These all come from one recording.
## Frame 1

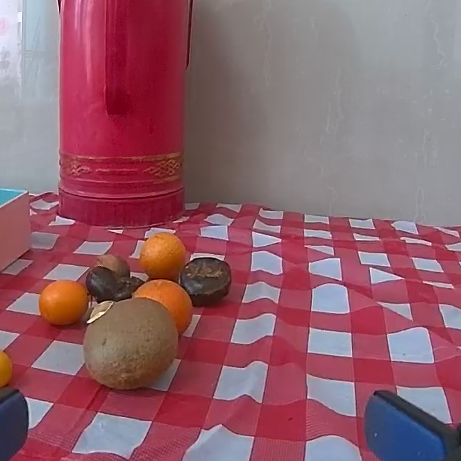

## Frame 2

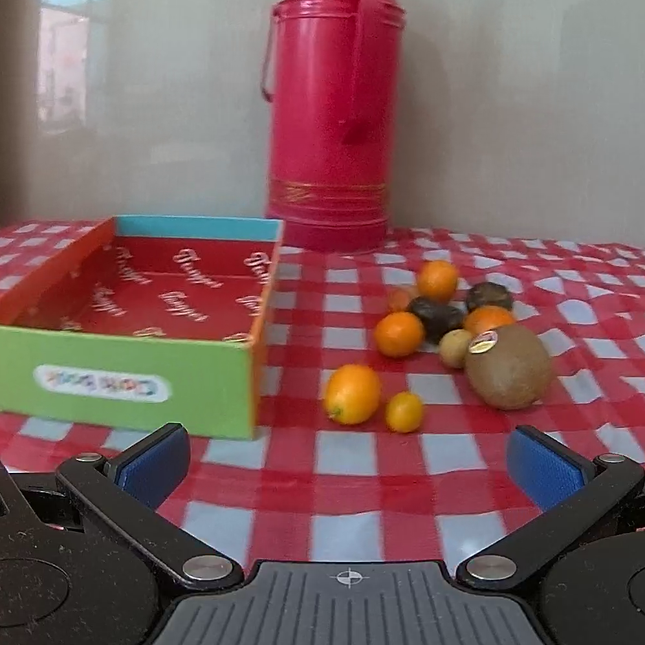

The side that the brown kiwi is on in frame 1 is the left.
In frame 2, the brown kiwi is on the right.
